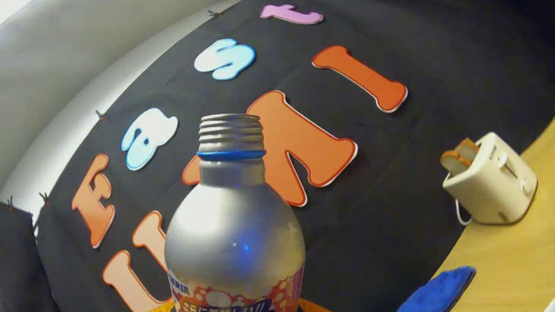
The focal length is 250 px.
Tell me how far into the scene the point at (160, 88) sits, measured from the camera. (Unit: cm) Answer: About 87.5 cm.
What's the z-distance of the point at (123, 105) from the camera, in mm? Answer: About 919 mm.
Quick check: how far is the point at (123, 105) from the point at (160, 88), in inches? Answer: About 8.9 in.
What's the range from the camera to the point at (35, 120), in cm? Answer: About 120.5 cm.
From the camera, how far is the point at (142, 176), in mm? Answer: About 634 mm.
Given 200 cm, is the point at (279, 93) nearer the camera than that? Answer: Yes.
